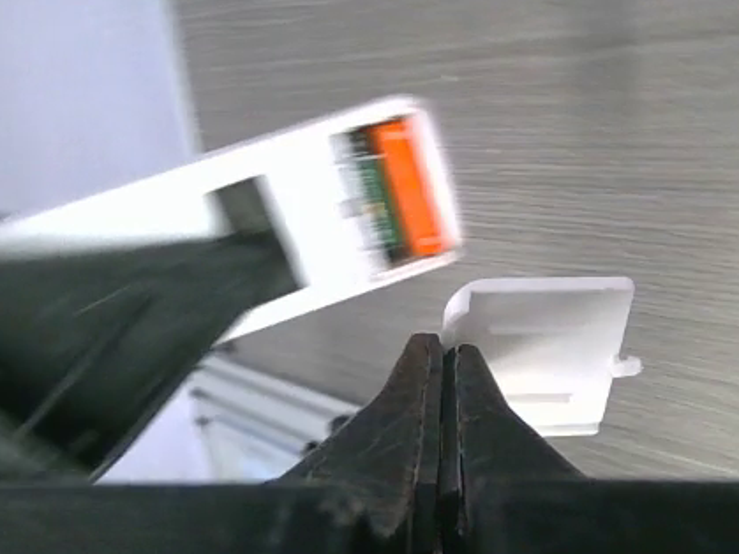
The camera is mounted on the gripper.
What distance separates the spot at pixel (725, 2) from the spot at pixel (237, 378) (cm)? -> ~49.1 centimeters.
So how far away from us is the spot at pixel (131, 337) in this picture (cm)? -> ~21.8 centimeters.
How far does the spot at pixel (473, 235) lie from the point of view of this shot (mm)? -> ~417 millimeters.
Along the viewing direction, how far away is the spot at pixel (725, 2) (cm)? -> ~28.3 centimeters.
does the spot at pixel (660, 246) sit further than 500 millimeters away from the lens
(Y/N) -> N.
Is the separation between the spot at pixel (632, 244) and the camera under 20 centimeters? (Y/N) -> N.
